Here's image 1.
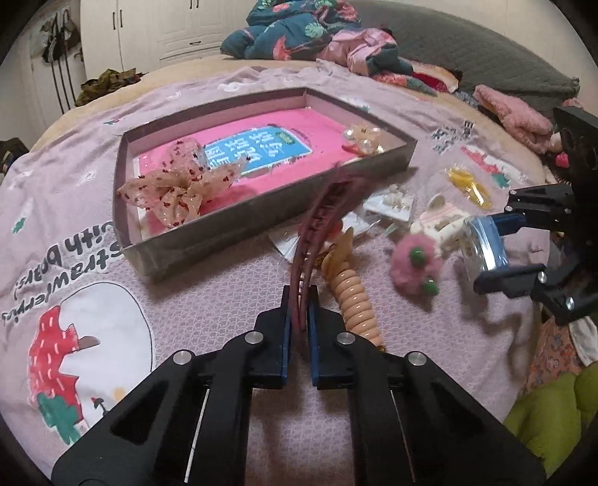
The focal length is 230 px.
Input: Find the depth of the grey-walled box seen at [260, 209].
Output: Approx. 15.2 centimetres.
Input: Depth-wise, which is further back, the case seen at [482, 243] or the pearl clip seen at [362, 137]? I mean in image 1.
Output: The pearl clip.
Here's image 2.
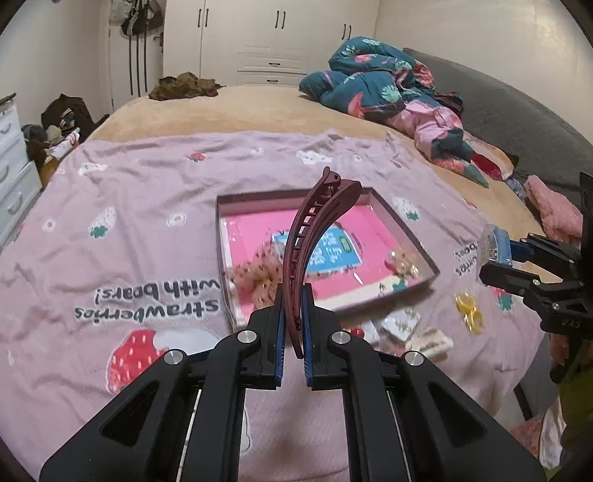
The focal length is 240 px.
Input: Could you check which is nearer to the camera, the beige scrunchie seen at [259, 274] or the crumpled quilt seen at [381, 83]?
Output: The beige scrunchie.
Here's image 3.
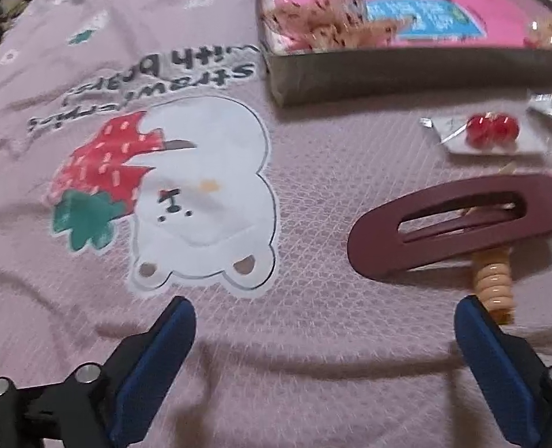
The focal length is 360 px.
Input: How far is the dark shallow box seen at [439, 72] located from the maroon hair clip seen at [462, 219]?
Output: Approx. 12.0 centimetres.
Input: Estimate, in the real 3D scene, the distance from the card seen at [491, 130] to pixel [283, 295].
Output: Approx. 14.3 centimetres.
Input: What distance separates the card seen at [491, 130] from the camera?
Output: Approx. 16.6 centimetres.
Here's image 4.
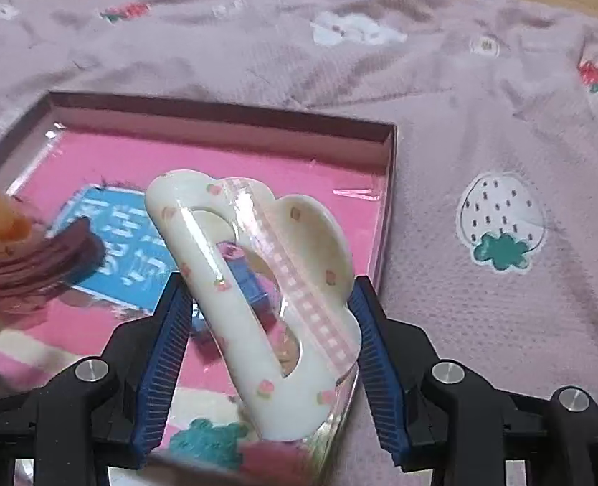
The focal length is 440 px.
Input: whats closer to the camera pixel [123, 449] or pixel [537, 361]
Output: Pixel [123, 449].
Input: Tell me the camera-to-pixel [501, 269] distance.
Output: Approx. 24.0 centimetres.
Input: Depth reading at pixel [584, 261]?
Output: Approx. 23.1 centimetres.
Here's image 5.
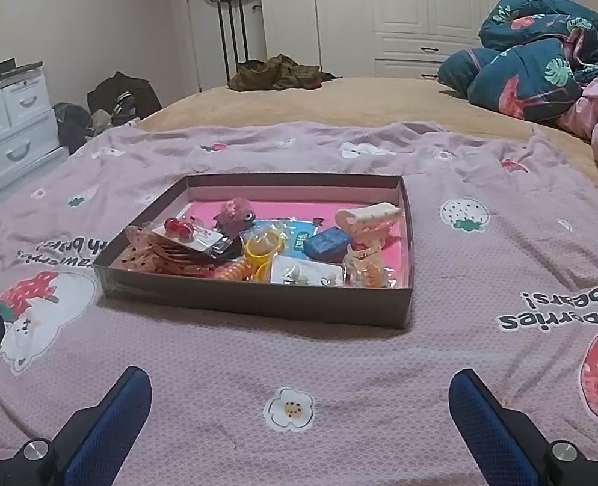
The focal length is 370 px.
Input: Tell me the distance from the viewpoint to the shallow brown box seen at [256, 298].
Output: Approx. 29.8 centimetres.
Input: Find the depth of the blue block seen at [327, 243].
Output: Approx. 35.2 centimetres.
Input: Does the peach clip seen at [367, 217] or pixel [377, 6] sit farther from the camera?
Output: Pixel [377, 6].
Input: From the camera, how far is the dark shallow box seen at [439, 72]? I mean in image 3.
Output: Approx. 20.2 centimetres.
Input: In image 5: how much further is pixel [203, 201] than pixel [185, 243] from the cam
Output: Approx. 15.6 centimetres.
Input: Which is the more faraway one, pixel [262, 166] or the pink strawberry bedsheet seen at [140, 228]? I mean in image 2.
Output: Pixel [262, 166].
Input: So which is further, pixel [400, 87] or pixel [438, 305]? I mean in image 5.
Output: Pixel [400, 87].
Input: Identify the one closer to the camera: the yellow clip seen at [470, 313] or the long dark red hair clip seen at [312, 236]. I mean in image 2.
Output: The long dark red hair clip.
